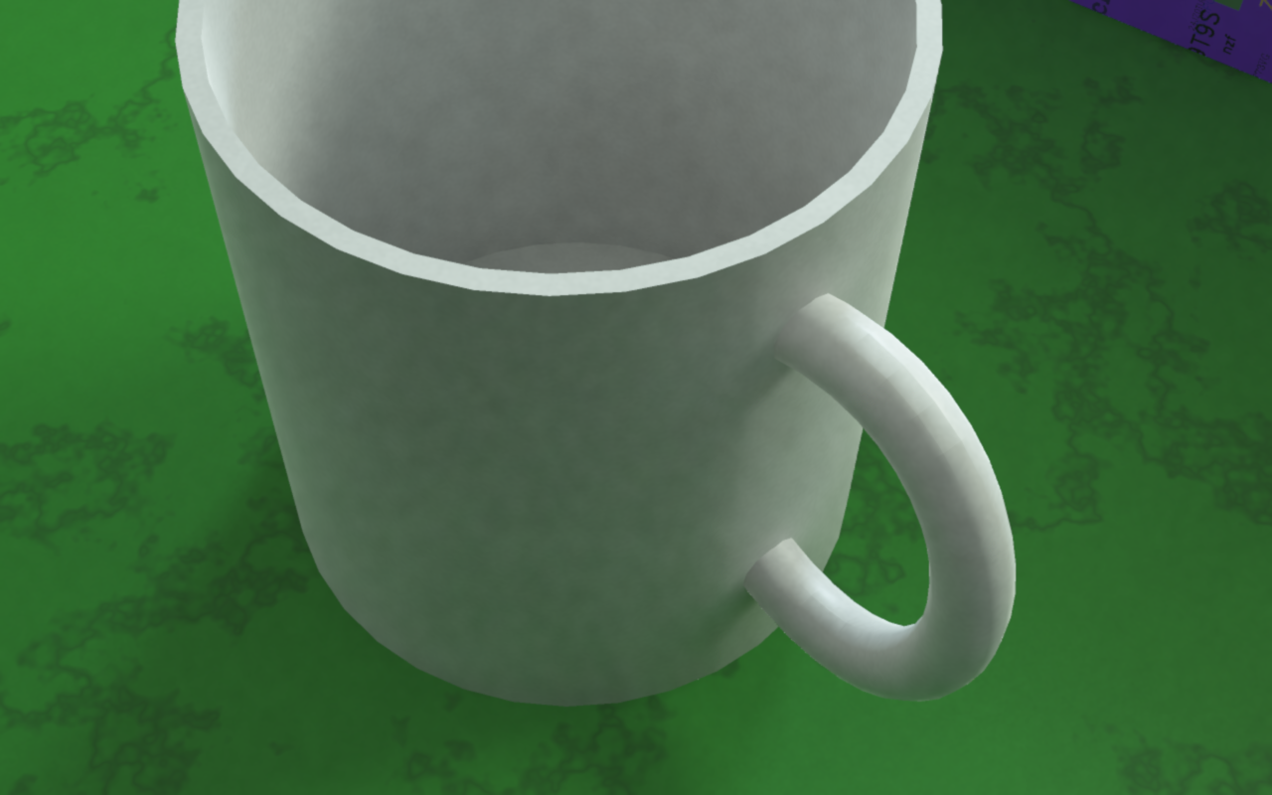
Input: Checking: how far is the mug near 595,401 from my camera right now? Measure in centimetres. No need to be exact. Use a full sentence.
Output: The mug near 595,401 lies at roughly 20 cm from the camera.
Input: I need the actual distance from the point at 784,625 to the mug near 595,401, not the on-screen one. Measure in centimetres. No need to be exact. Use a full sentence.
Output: The distance separating the point at 784,625 and the mug near 595,401 is roughly 6 cm.
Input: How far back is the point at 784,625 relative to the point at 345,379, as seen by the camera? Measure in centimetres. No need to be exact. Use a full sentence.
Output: Depth-wise, the point at 784,625 exceeds the point at 345,379 by 4 cm.
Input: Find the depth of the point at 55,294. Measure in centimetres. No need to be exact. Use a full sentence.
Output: In camera coordinates, the point at 55,294 has a depth of 31 cm.
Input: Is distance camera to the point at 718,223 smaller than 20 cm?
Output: no
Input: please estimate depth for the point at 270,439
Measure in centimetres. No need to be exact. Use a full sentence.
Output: The range from the camera to the point at 270,439 is 29 cm.
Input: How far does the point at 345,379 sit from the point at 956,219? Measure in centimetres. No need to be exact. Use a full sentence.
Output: The direct distance between the point at 956,219 and the point at 345,379 works out to 15 cm.
